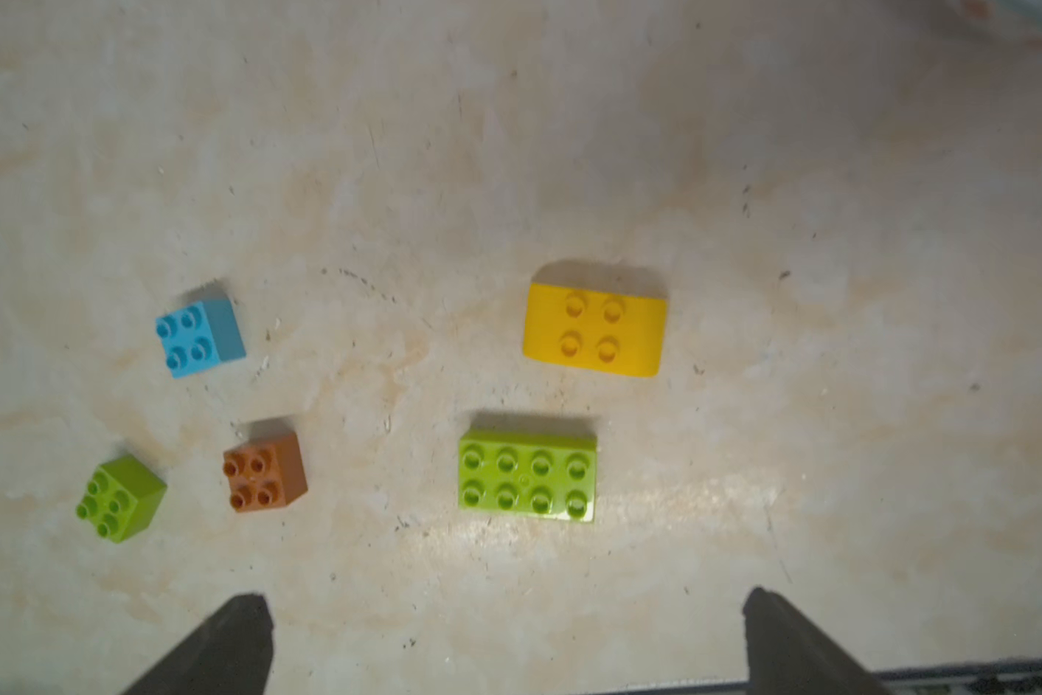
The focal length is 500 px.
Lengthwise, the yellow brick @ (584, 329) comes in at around 6 cm.
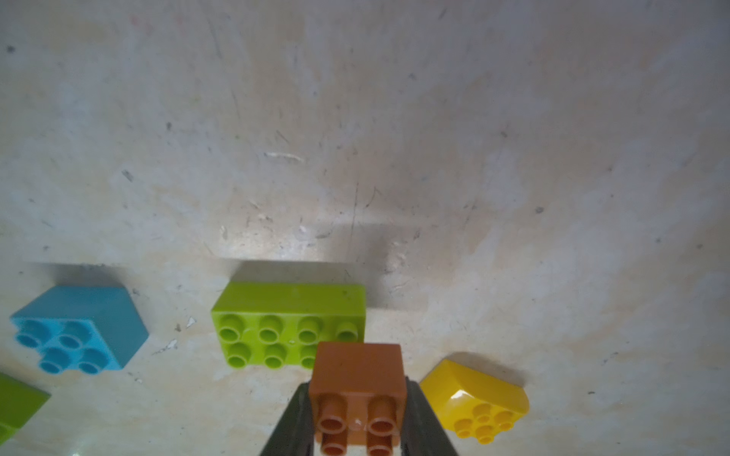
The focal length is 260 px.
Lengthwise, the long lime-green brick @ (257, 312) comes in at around 6 cm.
